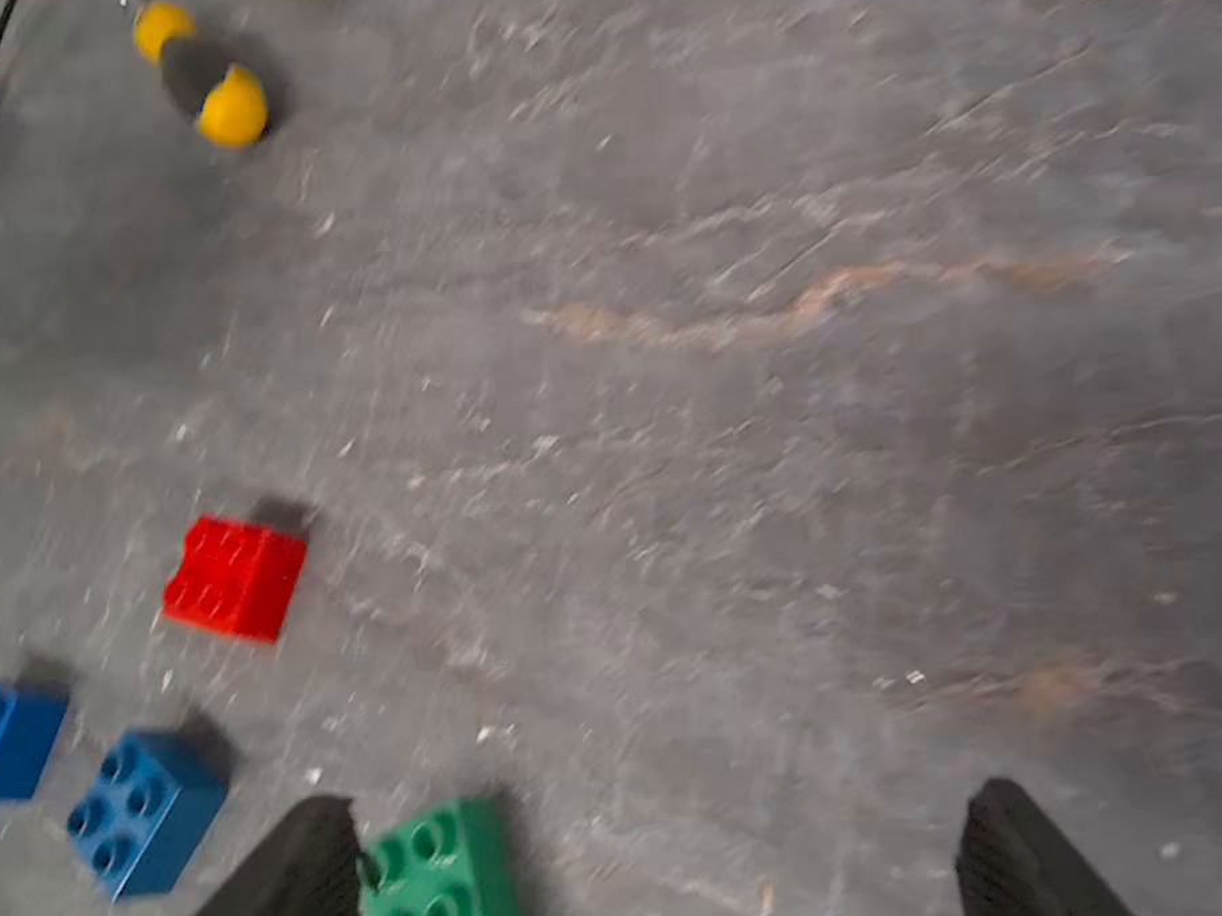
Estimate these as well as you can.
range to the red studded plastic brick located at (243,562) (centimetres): 28.4
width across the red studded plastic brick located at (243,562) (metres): 0.035
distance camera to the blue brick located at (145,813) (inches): 10.3
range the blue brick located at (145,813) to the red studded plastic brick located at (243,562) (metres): 0.070
